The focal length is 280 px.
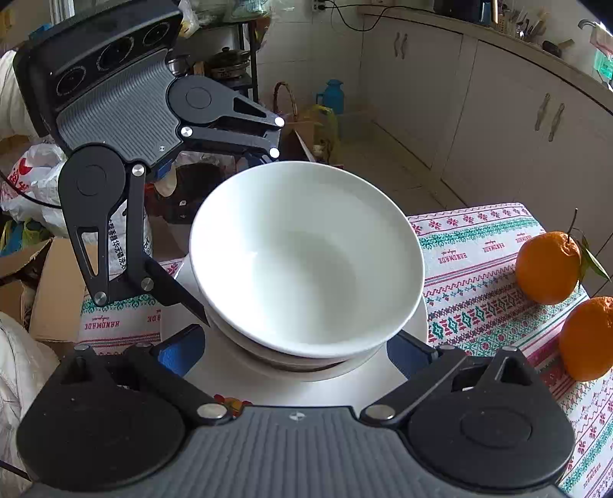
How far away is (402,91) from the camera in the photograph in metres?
1.173

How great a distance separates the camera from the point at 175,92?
0.478 ft

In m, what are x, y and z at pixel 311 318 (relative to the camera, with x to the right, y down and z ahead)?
(0.007, 0.027, 0.137)

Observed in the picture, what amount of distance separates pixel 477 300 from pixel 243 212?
0.757ft

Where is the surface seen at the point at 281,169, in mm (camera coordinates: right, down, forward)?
(-8, -49, 144)

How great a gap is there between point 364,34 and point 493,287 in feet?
5.492

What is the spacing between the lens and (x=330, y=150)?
44.45 inches

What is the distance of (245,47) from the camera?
45.91 inches

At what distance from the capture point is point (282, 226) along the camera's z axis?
15.5 cm

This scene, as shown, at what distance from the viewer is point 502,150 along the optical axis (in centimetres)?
76.7

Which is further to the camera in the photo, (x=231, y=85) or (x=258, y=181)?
(x=231, y=85)

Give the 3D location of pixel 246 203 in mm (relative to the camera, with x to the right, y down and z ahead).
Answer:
(-25, -30, 141)

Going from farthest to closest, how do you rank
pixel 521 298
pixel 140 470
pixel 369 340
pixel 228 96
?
pixel 521 298, pixel 228 96, pixel 369 340, pixel 140 470

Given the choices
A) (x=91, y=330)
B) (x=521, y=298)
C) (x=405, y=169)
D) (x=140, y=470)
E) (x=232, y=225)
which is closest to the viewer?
(x=140, y=470)

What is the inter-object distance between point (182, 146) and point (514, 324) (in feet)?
1.048

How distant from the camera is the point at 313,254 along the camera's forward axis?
0.157m

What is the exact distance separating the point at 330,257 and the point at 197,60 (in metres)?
1.545

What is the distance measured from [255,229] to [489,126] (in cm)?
107.8

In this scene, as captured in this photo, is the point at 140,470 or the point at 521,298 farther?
the point at 521,298

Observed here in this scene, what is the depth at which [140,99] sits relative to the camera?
13.2 cm

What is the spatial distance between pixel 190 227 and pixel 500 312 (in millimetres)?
795

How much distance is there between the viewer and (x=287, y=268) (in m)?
0.153

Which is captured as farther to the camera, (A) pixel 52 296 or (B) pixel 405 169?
(B) pixel 405 169
